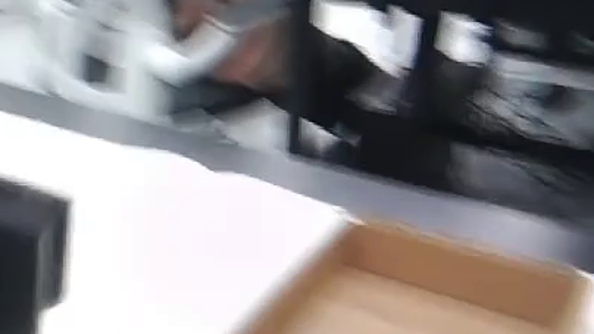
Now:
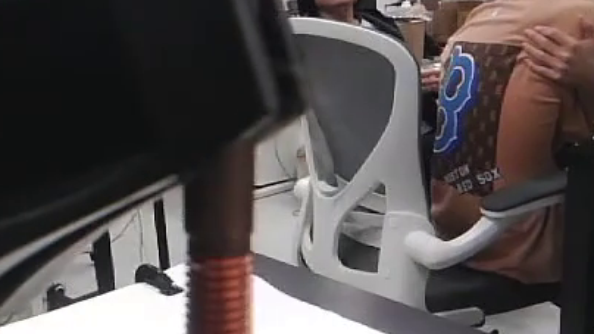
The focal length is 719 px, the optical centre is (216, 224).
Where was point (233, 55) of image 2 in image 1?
moved
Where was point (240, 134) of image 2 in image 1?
moved
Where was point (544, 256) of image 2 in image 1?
[275, 65]
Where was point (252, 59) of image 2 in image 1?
moved
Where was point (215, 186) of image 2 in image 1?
moved
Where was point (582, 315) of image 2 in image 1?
[309, 118]
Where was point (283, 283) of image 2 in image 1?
[12, 106]
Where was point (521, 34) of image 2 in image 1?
out of view
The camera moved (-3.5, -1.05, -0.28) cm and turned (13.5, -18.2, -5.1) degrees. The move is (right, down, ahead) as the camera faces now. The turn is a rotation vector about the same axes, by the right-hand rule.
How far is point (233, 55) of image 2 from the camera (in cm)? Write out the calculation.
Match in image 1: it moved, so can't triangulate
Estimated depth ≈ 8.5 cm
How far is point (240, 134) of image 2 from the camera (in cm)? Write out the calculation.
Match in image 1: it moved, so can't triangulate
Estimated depth ≈ 8.7 cm
